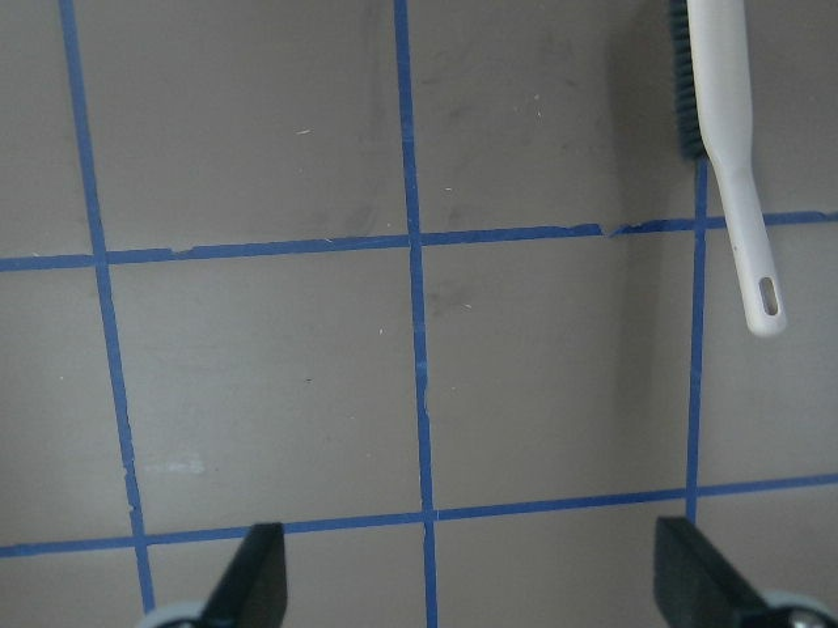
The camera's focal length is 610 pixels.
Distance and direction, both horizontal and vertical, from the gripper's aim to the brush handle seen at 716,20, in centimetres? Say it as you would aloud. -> right by nineteen centimetres; up by twenty-four centimetres
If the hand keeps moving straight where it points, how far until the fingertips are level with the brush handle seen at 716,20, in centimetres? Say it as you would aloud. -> twenty-nine centimetres
